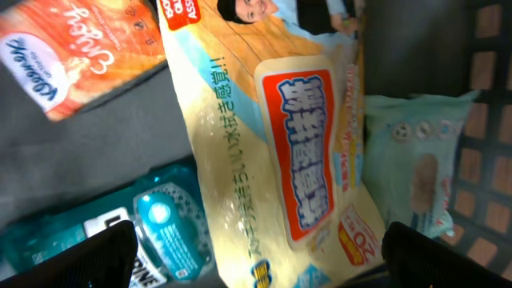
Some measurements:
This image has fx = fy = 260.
1. If the wrist camera were rolled a half turn about its viewing axis before the shot, which side of the orange pack near [81, 45] would the mint-green pouch near [414, 126] appear on, left or right?
Left
2. Turn this picture upside down. Is the orange pack near [81, 45] then on the left or right of the mint-green pouch near [414, 126]?
Right
3. Scanning upward from the bottom edge of the image, which of the orange pack near [81, 45] or the mint-green pouch near [414, 126] do you hit last?
The orange pack
4. If this photo were turned upside down, which would then appear lower in it: the orange pack near [81, 45] or the mint-green pouch near [414, 126]?
The orange pack
